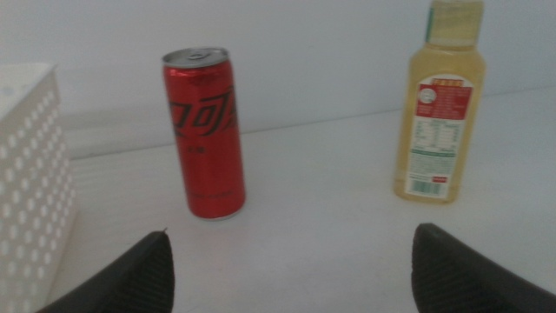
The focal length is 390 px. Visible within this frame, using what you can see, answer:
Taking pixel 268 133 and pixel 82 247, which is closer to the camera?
pixel 82 247

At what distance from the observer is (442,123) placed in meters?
0.329

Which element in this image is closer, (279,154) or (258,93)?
(279,154)

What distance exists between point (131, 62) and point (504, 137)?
0.468m

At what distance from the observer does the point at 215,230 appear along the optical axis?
14.03 inches

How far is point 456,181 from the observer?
0.359 m

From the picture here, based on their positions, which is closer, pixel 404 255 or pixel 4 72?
pixel 404 255

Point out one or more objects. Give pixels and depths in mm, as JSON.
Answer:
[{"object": "can", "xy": [204, 132], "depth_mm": 322}]

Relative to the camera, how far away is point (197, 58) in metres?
0.310

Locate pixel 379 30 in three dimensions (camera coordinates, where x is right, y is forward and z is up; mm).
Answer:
(138, 538, 171)

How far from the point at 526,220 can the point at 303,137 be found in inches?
10.58

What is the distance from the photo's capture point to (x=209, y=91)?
1.003 feet

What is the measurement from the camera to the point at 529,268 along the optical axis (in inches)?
11.77

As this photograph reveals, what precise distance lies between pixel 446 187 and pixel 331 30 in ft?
0.870

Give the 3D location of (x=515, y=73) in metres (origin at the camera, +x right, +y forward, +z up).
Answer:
(0.378, 0.628, 0.132)

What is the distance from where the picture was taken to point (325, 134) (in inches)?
21.08

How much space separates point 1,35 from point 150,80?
0.160m

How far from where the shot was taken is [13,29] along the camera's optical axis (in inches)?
16.82
